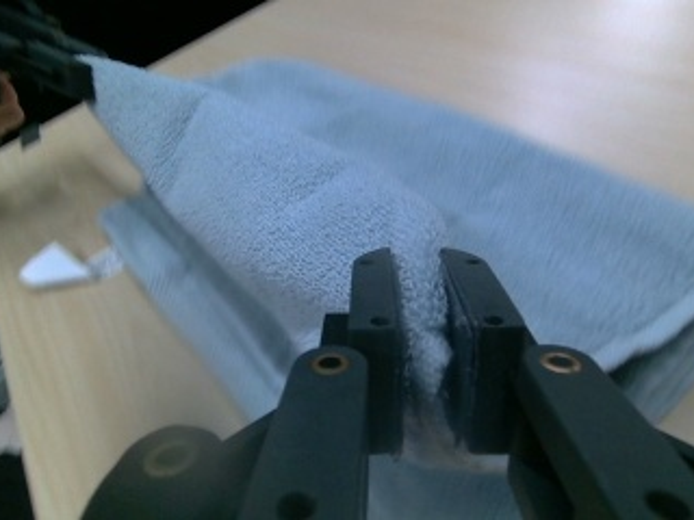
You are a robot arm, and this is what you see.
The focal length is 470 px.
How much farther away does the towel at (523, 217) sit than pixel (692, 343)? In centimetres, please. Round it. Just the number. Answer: 6
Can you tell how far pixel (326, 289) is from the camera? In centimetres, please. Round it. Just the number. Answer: 14
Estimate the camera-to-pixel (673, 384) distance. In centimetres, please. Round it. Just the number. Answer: 16
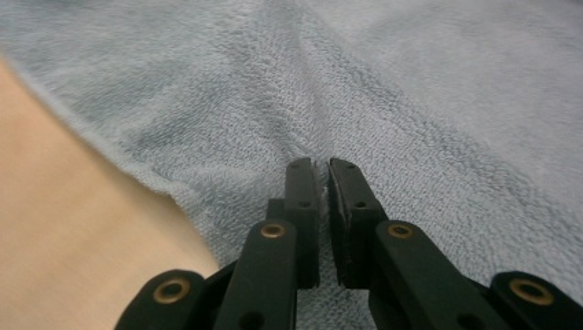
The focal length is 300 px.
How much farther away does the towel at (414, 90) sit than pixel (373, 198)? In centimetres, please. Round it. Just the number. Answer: 9
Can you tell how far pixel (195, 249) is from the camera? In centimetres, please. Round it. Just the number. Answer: 11
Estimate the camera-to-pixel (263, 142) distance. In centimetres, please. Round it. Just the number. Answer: 14
